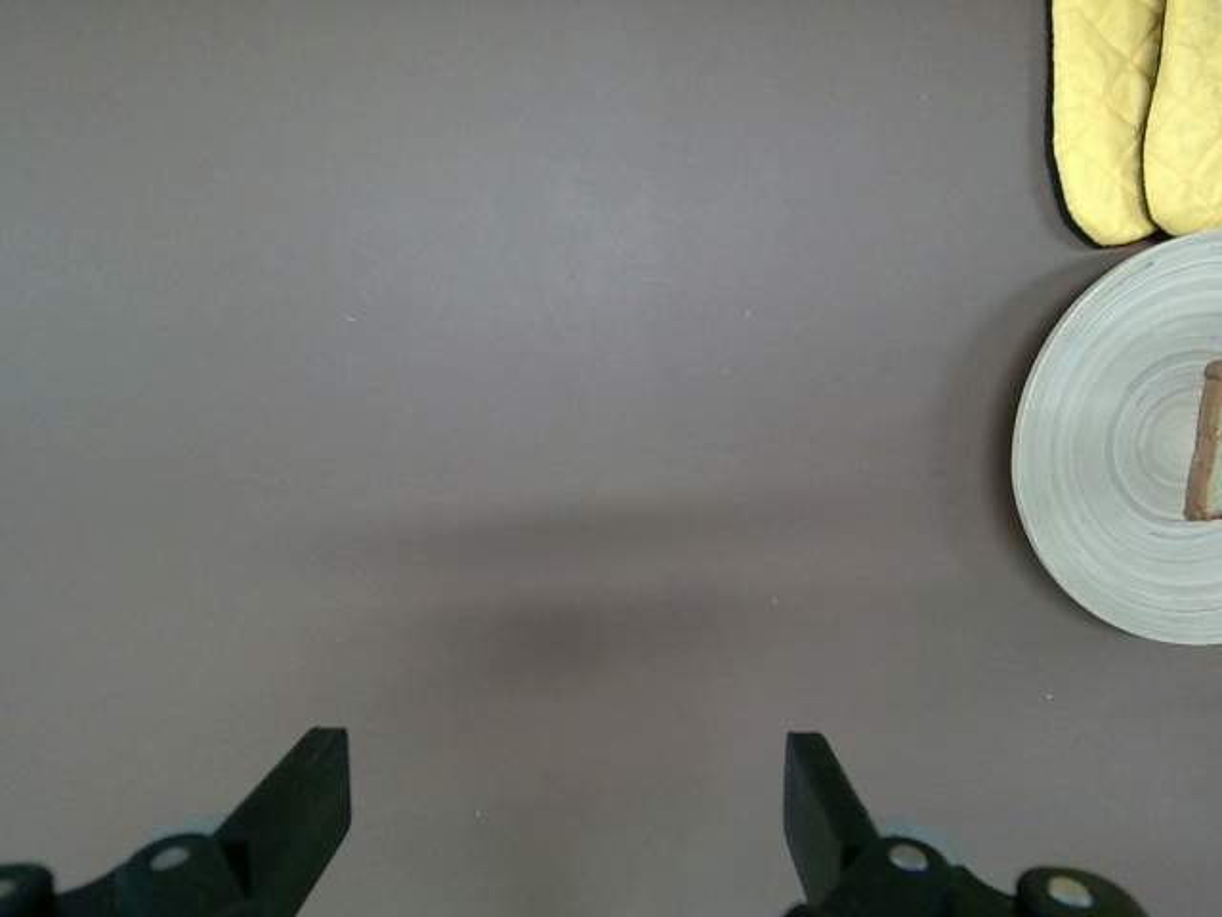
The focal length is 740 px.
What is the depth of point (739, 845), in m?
0.589
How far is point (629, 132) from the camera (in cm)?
50.7
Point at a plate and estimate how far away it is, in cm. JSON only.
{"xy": [1104, 428], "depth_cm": 53.5}
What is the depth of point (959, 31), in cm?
50.6
